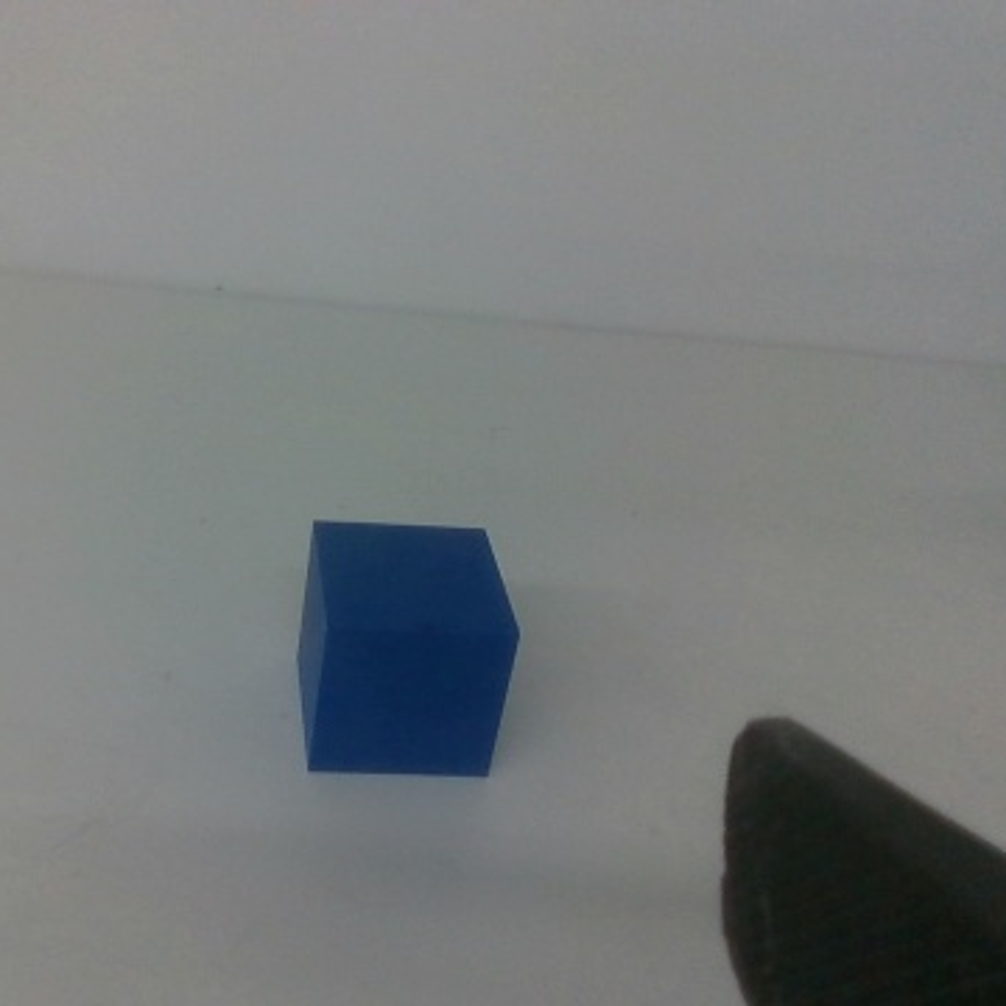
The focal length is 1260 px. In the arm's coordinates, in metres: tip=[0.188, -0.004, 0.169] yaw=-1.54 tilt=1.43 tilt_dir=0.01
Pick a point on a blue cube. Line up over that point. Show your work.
Blue cube: at (401, 649)
Where the gripper would land: below the picture
Gap right in the picture ≈ 0.029 m
Gap up in the picture ≈ 0.168 m
Picture right, in the arm's axes = (cos(yaw), sin(yaw)) = (cos(-1.54), sin(-1.54)) = (0.031, -1.000)
Picture up, in the arm's axes = (-sin(yaw), cos(yaw)) = (1.000, 0.031)
Move = gap right * picture right + gap up * picture up = 0.029 * (0.031, -1.000) + 0.168 * (1.000, 0.031) = (0.169, -0.024) m
New position = tip + move = (0.188, -0.004) + (0.169, -0.024) = (0.357, -0.028) m
Distance to move = sqrt(0.169^2 + (-0.024)^2) = 0.171 m
Lined up already (within 0.02 m)? 0.171 >= 0.02, so no
